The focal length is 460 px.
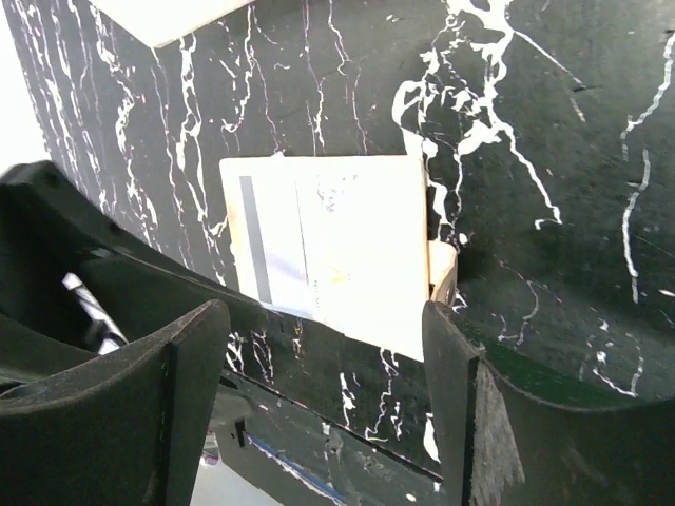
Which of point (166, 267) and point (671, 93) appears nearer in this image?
point (671, 93)

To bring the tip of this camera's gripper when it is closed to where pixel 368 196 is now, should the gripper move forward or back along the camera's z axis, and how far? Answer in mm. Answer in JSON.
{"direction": "forward", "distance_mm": 77}

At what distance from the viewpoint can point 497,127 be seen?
0.593 ft

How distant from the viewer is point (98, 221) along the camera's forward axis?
206 mm

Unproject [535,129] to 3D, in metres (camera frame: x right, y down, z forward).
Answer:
(0.075, -0.047, 0.171)

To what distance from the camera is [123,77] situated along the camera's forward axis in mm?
388

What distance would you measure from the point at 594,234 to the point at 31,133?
0.681 metres

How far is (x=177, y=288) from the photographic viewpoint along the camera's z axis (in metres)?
0.214

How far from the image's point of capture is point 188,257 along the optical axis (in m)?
0.400

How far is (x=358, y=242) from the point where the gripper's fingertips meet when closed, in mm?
95

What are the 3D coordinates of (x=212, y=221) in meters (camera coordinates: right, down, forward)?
(-0.096, -0.024, 0.354)

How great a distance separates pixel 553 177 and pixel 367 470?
0.762 feet

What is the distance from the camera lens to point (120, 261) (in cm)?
20.5

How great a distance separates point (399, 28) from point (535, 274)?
0.120 m

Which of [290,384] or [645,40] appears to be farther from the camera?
[290,384]

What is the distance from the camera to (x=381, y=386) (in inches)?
10.75

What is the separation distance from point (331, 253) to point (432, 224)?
6.4 centimetres

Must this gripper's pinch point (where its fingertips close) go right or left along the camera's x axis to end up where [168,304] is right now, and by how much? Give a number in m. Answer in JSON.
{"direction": "left", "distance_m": 0.076}

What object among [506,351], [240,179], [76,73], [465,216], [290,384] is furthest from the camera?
[76,73]

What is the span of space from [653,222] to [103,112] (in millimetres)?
450

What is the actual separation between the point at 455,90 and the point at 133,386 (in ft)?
0.539

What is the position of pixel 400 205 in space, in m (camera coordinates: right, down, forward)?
(0.030, -0.022, 0.215)

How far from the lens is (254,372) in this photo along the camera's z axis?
37.6 cm

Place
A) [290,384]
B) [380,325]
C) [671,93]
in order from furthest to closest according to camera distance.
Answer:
[290,384], [380,325], [671,93]

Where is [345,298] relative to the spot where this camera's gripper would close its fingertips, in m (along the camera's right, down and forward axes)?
(0.010, 0.007, 0.109)

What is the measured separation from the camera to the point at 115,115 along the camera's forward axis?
42.0 cm

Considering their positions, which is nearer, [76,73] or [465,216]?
[465,216]
